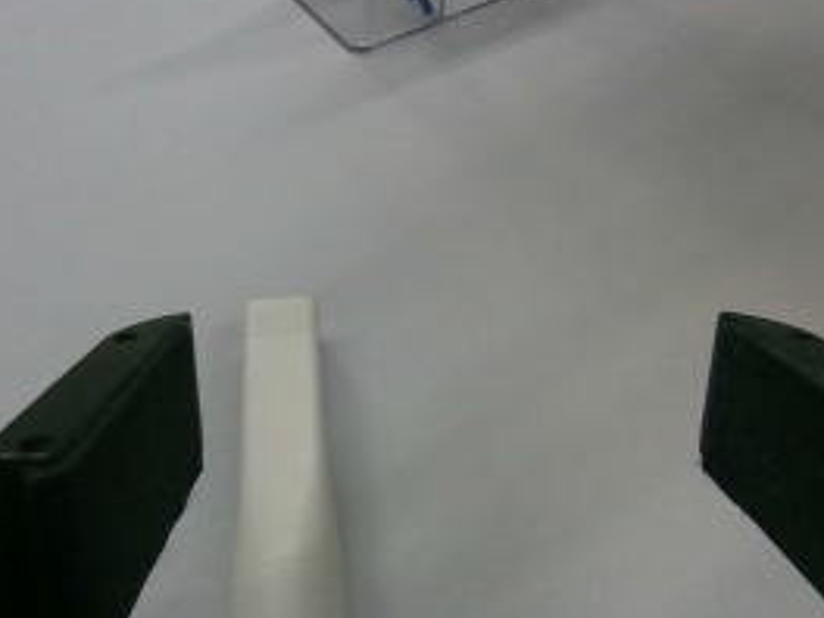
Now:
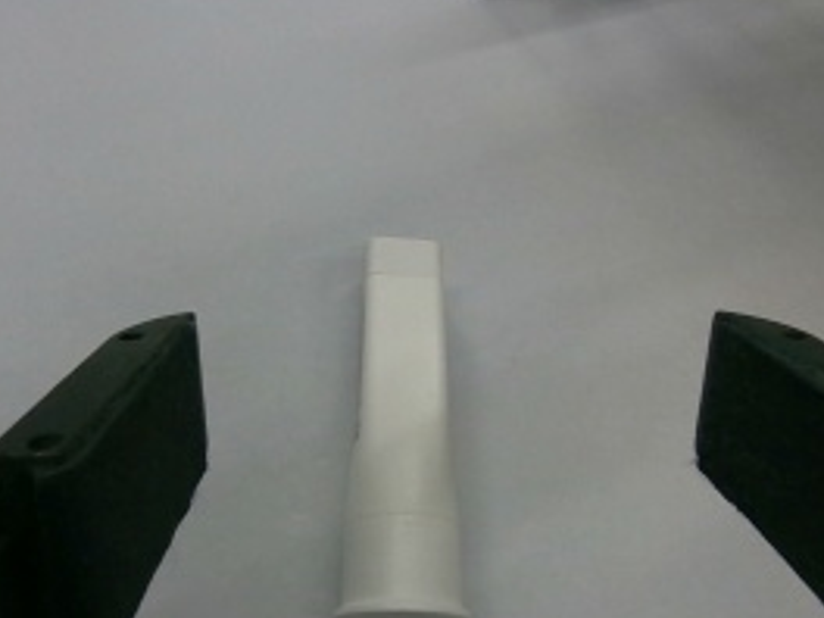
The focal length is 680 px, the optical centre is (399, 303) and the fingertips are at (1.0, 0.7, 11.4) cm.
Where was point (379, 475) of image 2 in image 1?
[256, 528]
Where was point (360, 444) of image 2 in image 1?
[241, 499]
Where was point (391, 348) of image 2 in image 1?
[264, 405]
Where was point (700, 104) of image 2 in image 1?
[580, 128]
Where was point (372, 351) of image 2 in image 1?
[248, 410]
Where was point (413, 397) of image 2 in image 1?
[288, 450]
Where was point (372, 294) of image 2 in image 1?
[248, 356]
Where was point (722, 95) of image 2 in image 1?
[602, 116]
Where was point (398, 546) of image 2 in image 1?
[275, 594]
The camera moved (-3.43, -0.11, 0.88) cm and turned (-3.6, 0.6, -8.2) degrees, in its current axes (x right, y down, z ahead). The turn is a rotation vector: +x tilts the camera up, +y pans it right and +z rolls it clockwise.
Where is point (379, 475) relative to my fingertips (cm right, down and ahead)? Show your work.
Same point in image 1: (256, 528)
Lens distortion: small
Corrected for the turn = (256, 528) rotated by (3.6, -0.6, 8.2) degrees = (224, 459)
Shift in x = 224 - 379 = -155 px
Pixels from centre = 224 - 399 = -175 px
Depth = (focal length × move right - pixels from centre × move ahead) / shift = (680 × (-3.43) - (-175) × 0.88) / (-155) = (-2332.4 - (-154)) / (-155) = -2178.4 / (-155) = 14.1 cm
Right of the camera = (x - centre x) × depth / focal length = (379 - 399) × 14.1 / 680 = -0.4 cm
Down from the camera = (y - centre y) × depth / focal length = (475 - 303) × 14.1 / 680 = 3.6 cm
Offset = (right, down, depth) - fingertips = (-0.4, 3.6, 14.1) - (1.0, 0.7, 11.4) = (-1.4, 2.9, 2.7) cm
Between the fingers? no
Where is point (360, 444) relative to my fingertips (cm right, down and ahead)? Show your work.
Same point in image 1: (241, 499)
Lens distortion: small
Corrected for the turn = (241, 499) rotated by (3.6, -0.6, 8.2) degrees = (213, 430)
Shift in x = 213 - 360 = -147 px
Pixels from centre = 213 - 399 = -186 px
Depth = (focal length × move right - pixels from centre × move ahead) / shift = (680 × (-3.43) - (-186) × 0.88) / (-147) = (-2332.4 - (-163.68)) / (-147) = -2168.72 / (-147) = 14.8 cm
Right of the camera = (x - centre x) × depth / focal length = (360 - 399) × 14.8 / 680 = -0.8 cm
Down from the camera = (y - centre y) × depth / focal length = (444 - 303) × 14.8 / 680 = 3.1 cm
Offset = (right, down, depth) - fingertips = (-0.8, 3.1, 14.8) - (1.0, 0.7, 11.4) = (-1.8, 2.4, 3.4) cm
Between the fingers? no
